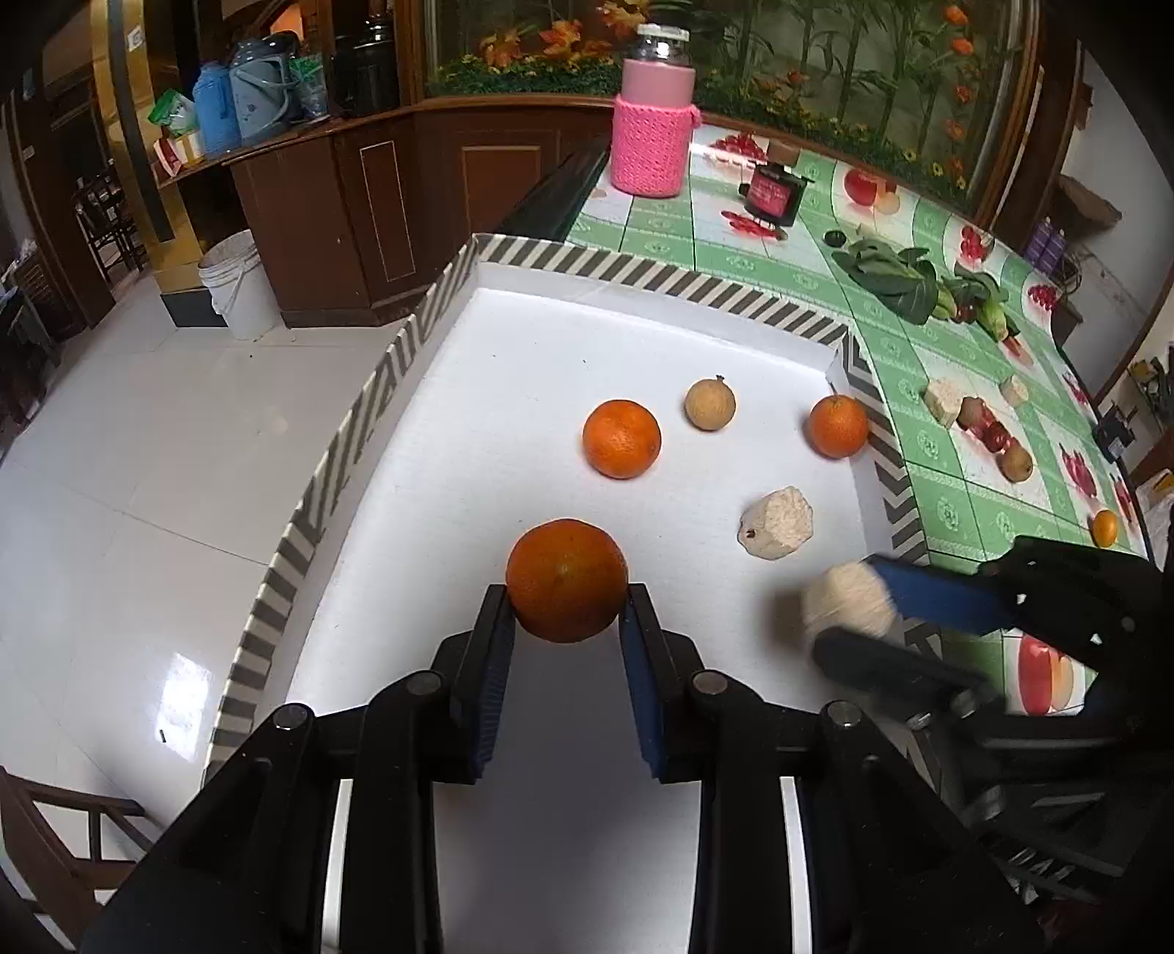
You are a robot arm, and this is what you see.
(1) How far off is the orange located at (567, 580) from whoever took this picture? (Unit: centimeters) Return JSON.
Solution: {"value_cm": 10.7}
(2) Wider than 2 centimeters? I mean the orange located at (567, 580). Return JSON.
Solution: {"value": true}
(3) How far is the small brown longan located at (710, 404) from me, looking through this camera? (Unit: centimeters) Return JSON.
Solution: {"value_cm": 19.1}
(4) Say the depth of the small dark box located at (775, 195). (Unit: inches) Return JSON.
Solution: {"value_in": 14.0}
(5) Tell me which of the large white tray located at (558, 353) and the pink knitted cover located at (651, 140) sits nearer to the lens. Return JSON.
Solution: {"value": "large white tray"}
